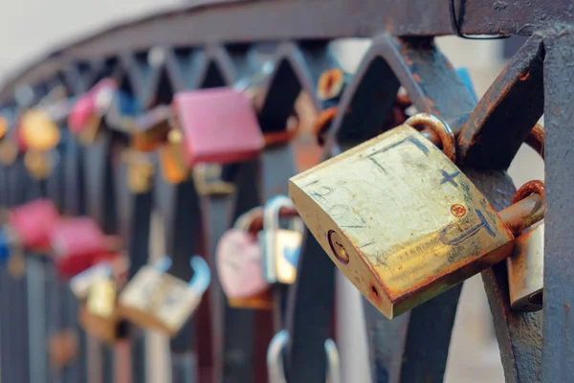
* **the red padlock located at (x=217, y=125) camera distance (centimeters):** 64.5
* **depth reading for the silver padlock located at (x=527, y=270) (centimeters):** 43.5
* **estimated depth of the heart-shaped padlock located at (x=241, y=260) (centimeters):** 62.3
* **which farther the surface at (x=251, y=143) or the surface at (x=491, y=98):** surface at (x=251, y=143)
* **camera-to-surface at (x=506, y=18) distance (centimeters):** 43.6
